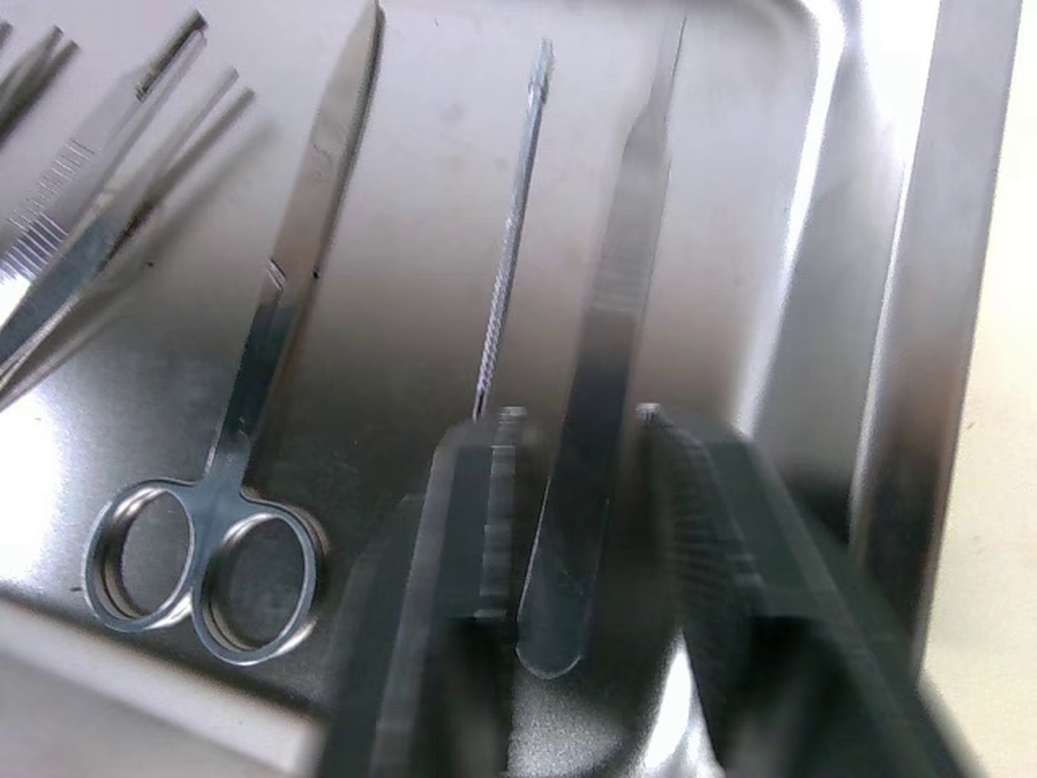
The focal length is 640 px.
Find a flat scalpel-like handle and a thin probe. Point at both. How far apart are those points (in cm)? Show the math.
Flat scalpel-like handle: at (608, 371), depth ≈ 10.9 cm
Thin probe: at (507, 243), depth ≈ 12.1 cm
Gap across the image ≈ 3.0 cm
Depth gap = 12.1 − 10.9 = 1.2 cm
Straight-line distance = √(gap across the image² + depth gap²) = √(3.0² + 1.2²) = 3.2 cm
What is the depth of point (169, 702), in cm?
10.2
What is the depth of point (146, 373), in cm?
12.4
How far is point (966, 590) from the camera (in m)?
0.094
